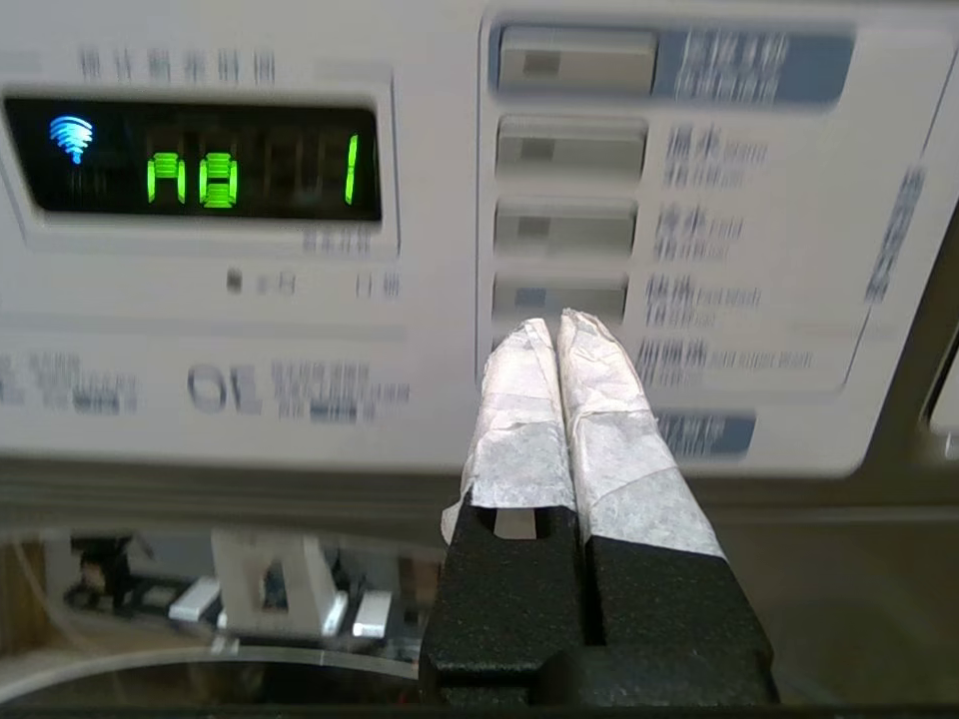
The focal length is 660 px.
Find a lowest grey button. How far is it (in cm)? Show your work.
Pixel: (553, 58)
Edges: (501, 57), (654, 62)
Apparent size = √((654 - 501)² + (62 - 57)²) = 153 px
Physical size ≈ 2.9 cm
Distance from the camera = focal length × physical size / apparent size = 660 × 2.9 / 153 = 12.5 cm
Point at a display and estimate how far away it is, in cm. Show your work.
Pixel: (119, 158)
Edges: (17, 154), (376, 164)
Apparent size = √((376 - 17)² + (164 - 154)²) = 359 px
Physical size ≈ 7.4 cm
Distance from the camera = focal length × physical size / apparent size = 660 × 7.4 / 359 = 13.6 cm
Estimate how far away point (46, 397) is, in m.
0.162
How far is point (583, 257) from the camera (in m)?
0.144
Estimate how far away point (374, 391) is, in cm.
16.0
